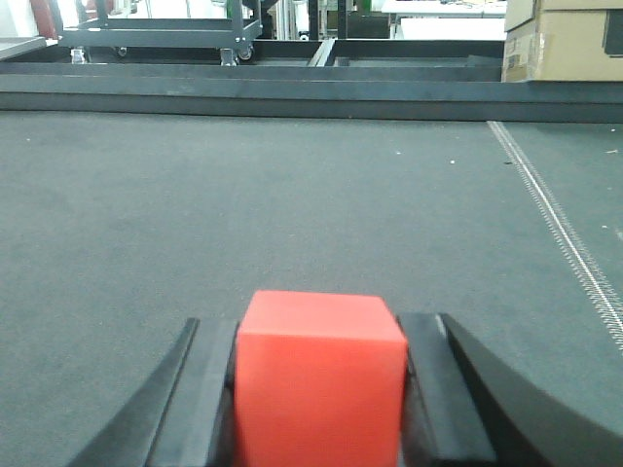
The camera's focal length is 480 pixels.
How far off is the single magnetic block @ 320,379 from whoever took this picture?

9.0 cm

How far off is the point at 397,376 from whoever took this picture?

9.0 cm

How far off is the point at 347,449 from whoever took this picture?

9.3 cm

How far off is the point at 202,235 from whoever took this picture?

62.8 cm

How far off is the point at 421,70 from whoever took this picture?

119.7 cm

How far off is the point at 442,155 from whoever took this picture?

84.0 cm

